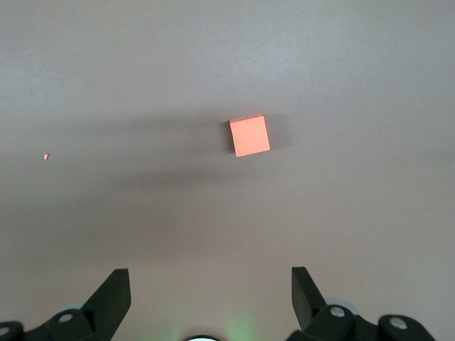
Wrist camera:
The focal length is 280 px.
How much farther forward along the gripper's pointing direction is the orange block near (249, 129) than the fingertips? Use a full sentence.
Along the tool axis, the orange block near (249, 129) sits beyond the tool tip by 30.9 centimetres.
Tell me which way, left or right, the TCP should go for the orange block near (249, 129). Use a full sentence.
To line up with the orange block near (249, 129), the gripper must shift right.
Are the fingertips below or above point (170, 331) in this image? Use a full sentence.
The fingertips appear above point (170, 331) in the image.
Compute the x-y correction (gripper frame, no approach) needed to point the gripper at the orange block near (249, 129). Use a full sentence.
To center the orange block near (249, 129) on the tool axis, the gripper moves 4.7 centimetres right and 9.5 centimetres up.
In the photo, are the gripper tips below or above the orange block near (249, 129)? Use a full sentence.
In the photo, the gripper tips are below the orange block near (249, 129).
